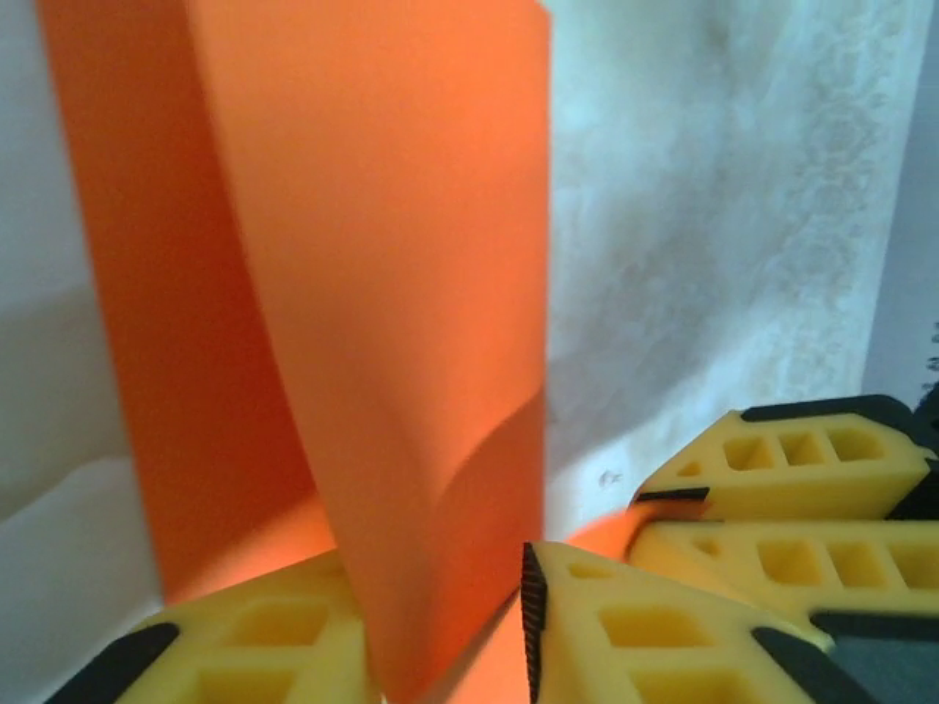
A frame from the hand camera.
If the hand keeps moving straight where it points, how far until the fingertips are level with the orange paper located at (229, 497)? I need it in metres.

0.007m

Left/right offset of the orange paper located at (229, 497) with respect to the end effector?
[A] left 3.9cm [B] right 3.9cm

A

